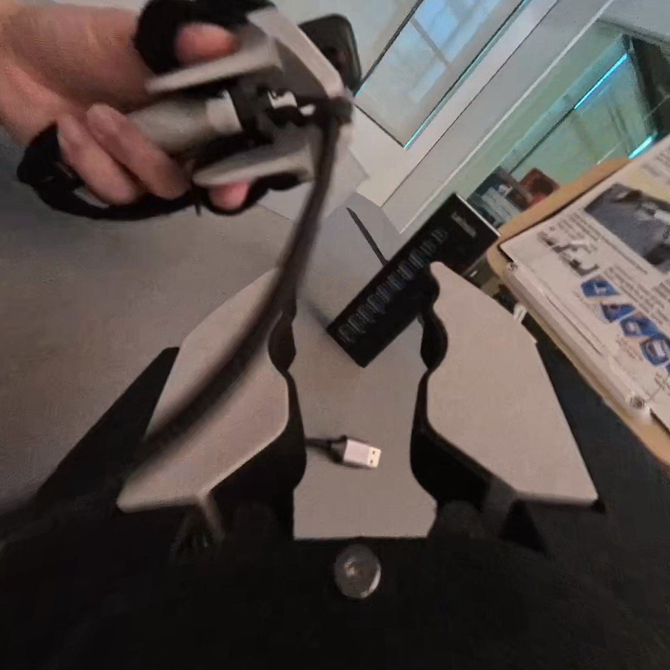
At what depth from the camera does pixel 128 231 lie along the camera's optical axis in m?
0.290

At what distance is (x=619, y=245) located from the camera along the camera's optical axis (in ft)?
1.395

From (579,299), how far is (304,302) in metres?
0.304

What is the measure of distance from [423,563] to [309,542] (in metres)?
0.015

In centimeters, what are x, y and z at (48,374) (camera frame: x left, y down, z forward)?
(12.8, 1.6, 19.2)

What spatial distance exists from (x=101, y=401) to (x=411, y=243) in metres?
0.232

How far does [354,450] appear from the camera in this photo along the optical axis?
0.897 ft

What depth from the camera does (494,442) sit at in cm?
7.1

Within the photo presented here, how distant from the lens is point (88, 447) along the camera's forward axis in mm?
76

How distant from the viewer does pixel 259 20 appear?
13.8 centimetres

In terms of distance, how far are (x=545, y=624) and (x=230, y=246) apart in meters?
0.359

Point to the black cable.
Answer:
(298, 256)

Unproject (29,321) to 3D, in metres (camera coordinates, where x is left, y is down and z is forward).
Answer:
(0.145, -0.008, 0.202)

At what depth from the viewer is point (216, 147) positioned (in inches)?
7.47

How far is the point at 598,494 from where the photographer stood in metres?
0.063
